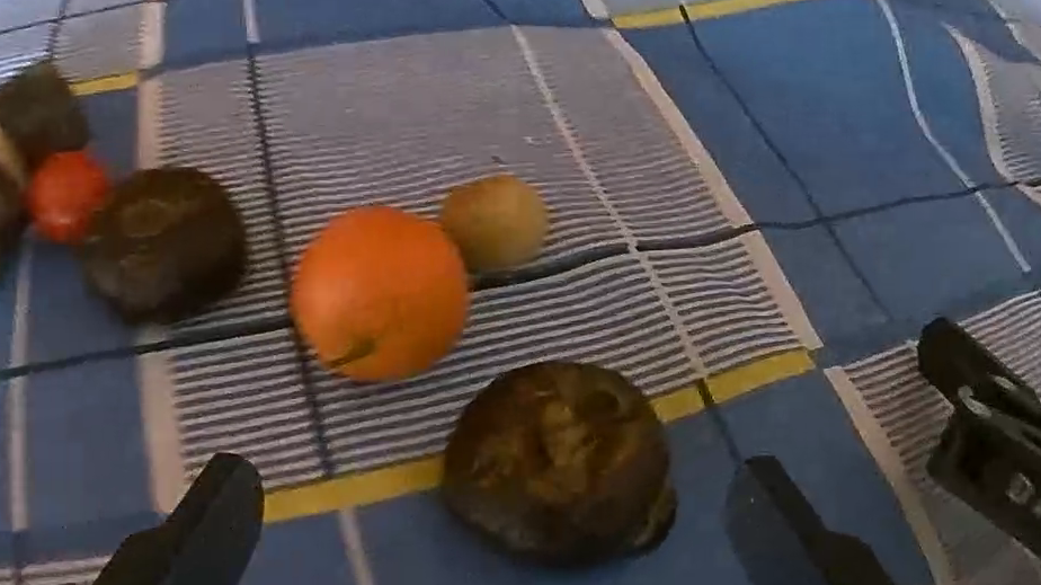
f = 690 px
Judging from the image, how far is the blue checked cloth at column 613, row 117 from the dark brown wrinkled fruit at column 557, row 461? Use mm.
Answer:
Approximately 136 millimeters.
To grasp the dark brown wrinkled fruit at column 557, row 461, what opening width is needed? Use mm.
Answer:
About 47 millimeters across.
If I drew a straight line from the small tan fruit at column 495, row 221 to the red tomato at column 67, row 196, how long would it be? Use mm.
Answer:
Best guess: 115 millimeters.
